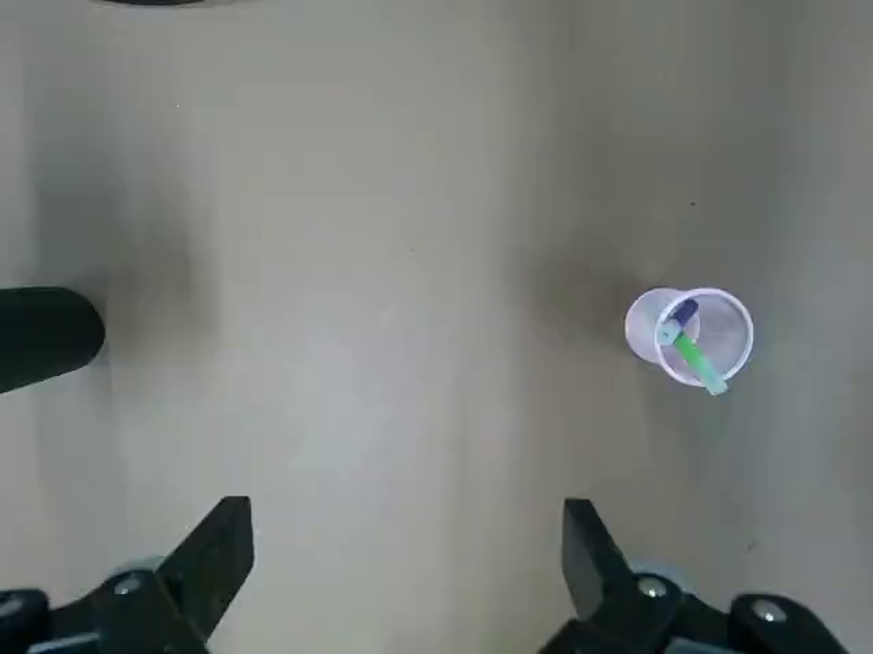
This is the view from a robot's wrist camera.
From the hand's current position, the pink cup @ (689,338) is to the right.
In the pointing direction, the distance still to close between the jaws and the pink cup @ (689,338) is 13.8 in.
